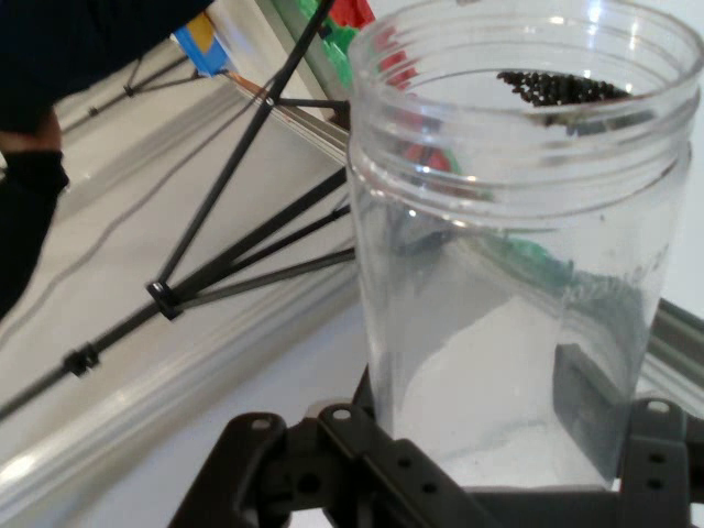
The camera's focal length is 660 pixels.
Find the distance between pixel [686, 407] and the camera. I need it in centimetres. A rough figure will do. 66 cm.
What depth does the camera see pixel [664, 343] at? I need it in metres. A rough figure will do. 0.67 m.
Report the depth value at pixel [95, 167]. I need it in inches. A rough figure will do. 105 in.
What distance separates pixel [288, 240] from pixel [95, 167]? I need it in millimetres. 1913 mm.
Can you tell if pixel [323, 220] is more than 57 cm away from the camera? Yep.
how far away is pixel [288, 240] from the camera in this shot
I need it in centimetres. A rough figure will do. 103 cm.
